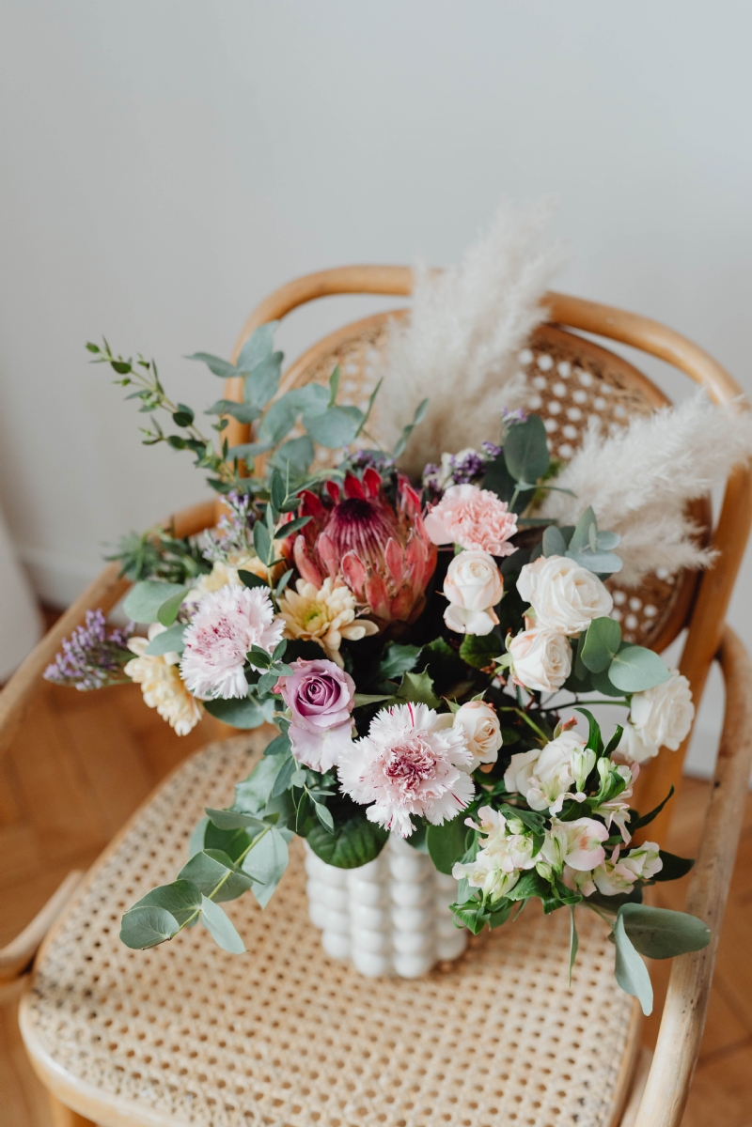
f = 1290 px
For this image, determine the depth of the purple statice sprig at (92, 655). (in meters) about 0.860 m
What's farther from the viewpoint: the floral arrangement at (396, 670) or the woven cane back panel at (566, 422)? the woven cane back panel
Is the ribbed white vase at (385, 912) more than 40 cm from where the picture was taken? yep
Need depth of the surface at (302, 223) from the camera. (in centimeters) about 127.0 cm
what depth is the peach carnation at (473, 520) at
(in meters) about 0.775 m
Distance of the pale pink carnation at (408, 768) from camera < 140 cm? yep
